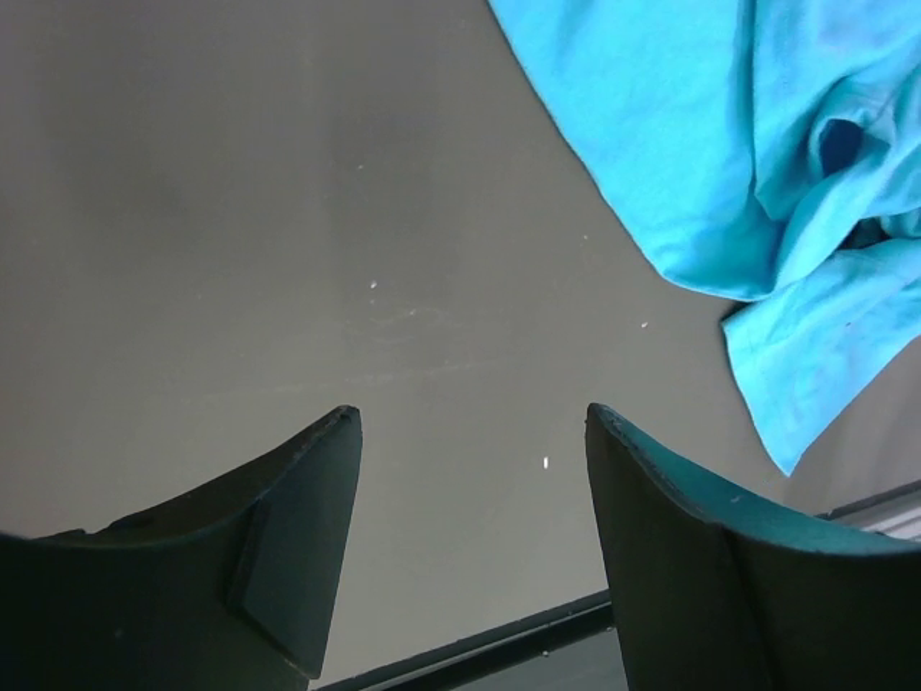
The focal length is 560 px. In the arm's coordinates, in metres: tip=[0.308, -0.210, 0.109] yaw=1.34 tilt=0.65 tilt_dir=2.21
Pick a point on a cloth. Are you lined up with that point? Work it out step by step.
Cloth: at (746, 130)
Spot straight below the gripper: (371, 314)
Offset right in the picture ≈ 0.184 m
Offset up in the picture ≈ 0.068 m
Picture right, in the arm's axes = (cos(yaw), sin(yaw)) = (cos(1.34), sin(1.34)) = (0.229, 0.973)
Picture up, in the arm's axes = (-sin(yaw), cos(yaw)) = (-0.973, 0.229)
Move = offset right × picture right + offset up × picture up = 0.184 × (0.229, 0.973) + 0.068 × (-0.973, 0.229) = (-0.024, 0.195) m
Goal = tip + move = (0.308, -0.210) + (-0.024, 0.195) = (0.284, -0.015) m
Distance to move = √((-0.024)² + 0.195²) = 0.196 m
Lined up (within 0.02 m)? 0.196 ≥ 0.02, so no
